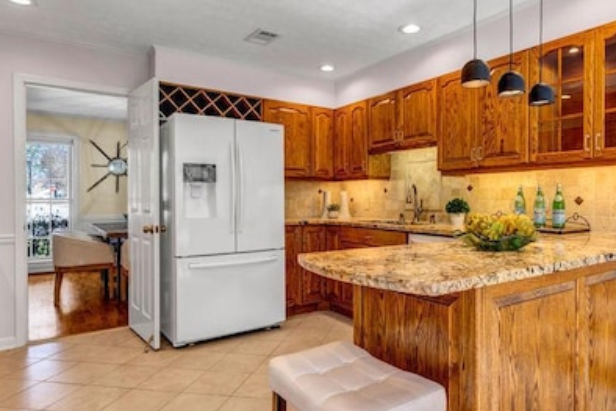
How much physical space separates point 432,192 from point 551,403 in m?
2.78

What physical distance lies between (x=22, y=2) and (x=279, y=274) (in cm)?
278

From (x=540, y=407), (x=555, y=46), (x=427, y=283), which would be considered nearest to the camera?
(x=427, y=283)

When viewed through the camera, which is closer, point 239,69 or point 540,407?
point 540,407

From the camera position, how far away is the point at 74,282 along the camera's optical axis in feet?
22.1

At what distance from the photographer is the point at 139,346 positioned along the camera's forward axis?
370 centimetres

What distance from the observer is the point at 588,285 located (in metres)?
1.64

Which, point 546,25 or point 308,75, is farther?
point 308,75

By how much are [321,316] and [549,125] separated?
2.79 meters

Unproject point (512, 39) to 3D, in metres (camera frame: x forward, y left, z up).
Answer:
(2.95, -1.46, 1.18)

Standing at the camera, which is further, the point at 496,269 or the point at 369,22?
the point at 369,22

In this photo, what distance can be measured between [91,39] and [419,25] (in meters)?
2.79

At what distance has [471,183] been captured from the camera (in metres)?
3.67

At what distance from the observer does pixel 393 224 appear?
12.8 ft

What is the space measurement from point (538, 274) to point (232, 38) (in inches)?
129

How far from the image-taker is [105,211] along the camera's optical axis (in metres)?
7.93

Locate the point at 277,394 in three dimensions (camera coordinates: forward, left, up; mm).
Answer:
(1481, 95, -640)

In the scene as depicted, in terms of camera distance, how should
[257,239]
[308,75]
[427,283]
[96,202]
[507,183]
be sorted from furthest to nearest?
[96,202], [308,75], [257,239], [507,183], [427,283]

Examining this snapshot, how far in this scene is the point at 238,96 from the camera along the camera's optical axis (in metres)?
4.44

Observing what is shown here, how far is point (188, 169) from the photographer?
3.57 m

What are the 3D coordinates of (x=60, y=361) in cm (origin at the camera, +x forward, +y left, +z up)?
(339, 179, -115)

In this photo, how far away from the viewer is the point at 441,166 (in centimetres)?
352

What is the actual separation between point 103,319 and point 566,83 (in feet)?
15.0
